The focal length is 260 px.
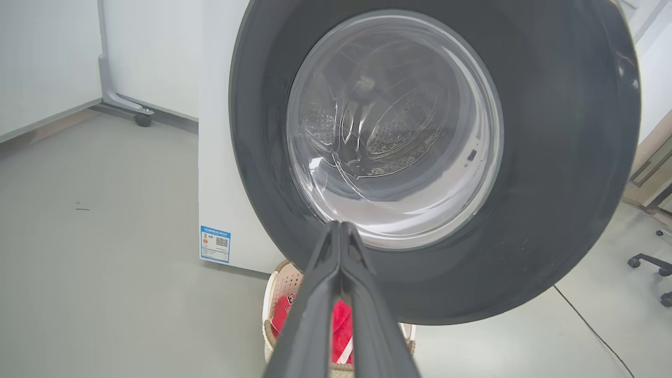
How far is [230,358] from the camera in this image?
1.525ft

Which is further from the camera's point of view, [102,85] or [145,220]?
[102,85]

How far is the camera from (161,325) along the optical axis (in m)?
0.46

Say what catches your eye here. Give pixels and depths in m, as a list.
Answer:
- basket (275, 293): 0.476 m

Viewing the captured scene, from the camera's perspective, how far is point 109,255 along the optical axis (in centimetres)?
49.2

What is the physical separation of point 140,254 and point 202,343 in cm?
23.1

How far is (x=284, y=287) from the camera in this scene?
50.3cm

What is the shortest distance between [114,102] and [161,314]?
86.9cm

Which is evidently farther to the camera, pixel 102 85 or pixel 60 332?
pixel 102 85

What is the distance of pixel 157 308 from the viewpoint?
1.546 feet

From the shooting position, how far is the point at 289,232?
38.4cm

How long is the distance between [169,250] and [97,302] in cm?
15.9

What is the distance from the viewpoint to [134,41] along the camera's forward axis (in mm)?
826

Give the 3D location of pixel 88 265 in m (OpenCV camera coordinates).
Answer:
(-0.467, 0.120, 0.459)

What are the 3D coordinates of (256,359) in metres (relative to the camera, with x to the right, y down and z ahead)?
(-0.155, 0.303, 0.483)

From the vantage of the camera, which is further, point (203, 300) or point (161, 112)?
point (161, 112)

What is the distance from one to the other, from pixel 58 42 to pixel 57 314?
2.697ft

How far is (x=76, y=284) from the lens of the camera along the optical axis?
16.83 inches
